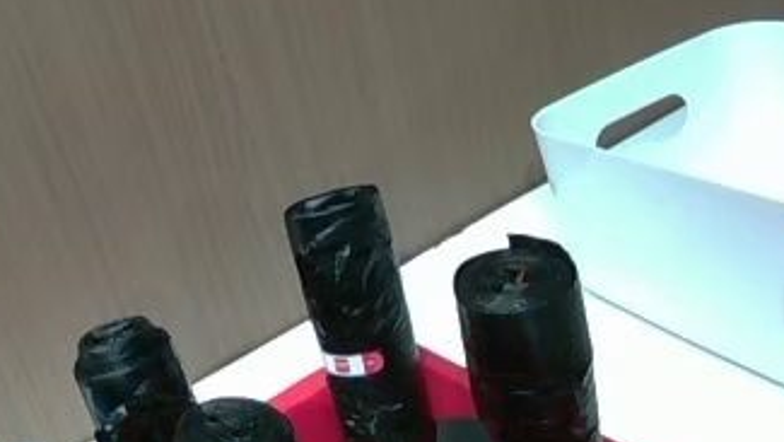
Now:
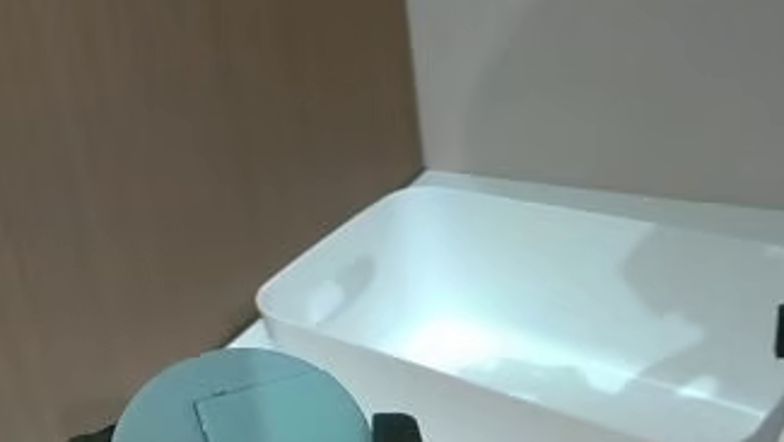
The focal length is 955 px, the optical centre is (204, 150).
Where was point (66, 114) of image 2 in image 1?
out of view
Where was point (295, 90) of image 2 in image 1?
out of view
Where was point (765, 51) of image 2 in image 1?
out of view
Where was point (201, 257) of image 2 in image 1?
[498, 94]
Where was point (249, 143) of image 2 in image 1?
out of view
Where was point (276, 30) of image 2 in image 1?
out of view
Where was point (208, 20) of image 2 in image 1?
out of view
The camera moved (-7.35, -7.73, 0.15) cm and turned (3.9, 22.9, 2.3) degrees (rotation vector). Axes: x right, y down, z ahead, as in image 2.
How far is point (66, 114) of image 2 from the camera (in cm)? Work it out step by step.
In image 1: out of view, so can't triangulate
Estimated depth ≈ 62.5 cm
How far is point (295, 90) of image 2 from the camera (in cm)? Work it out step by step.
In image 1: out of view, so can't triangulate
Estimated depth ≈ 82.3 cm
